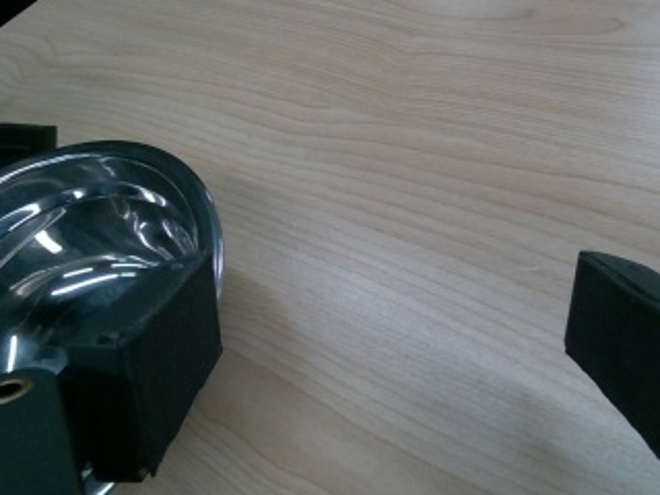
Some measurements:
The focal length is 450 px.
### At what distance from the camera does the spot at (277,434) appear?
0.142 m

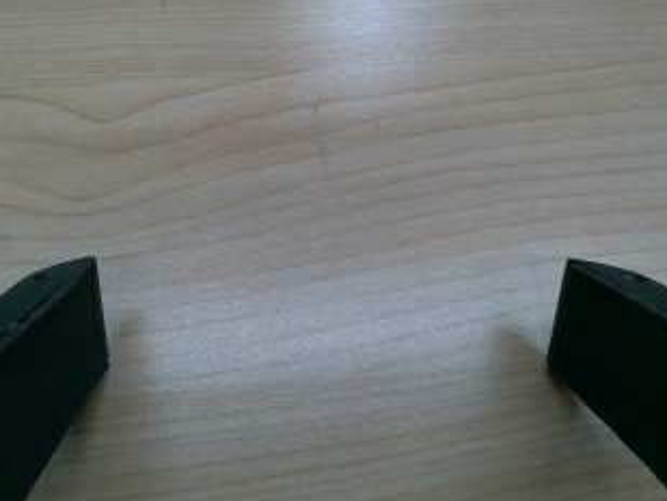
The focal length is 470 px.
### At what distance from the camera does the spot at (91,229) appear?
0.108 m

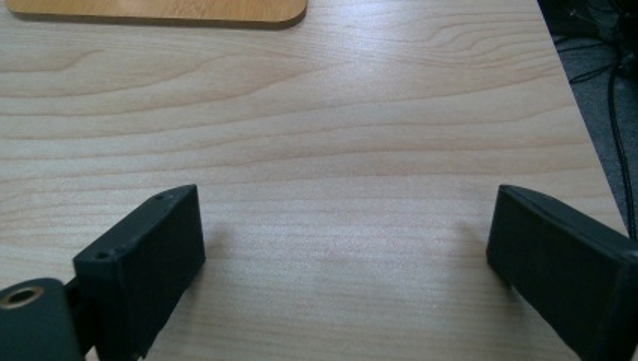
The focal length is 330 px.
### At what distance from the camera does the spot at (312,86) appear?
0.130 m

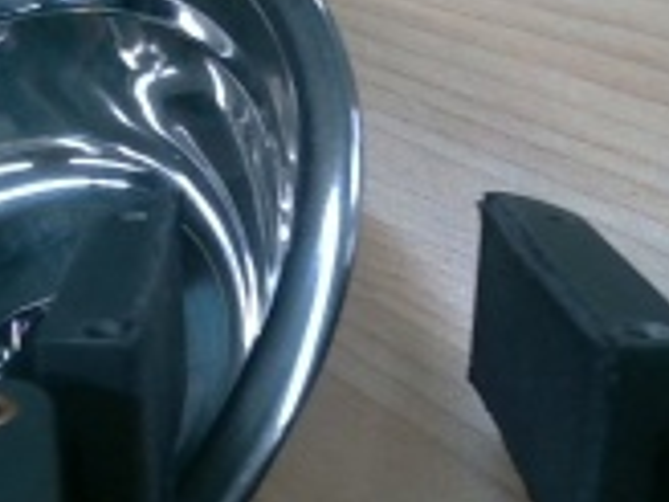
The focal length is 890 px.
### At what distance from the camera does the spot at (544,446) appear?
0.086 m

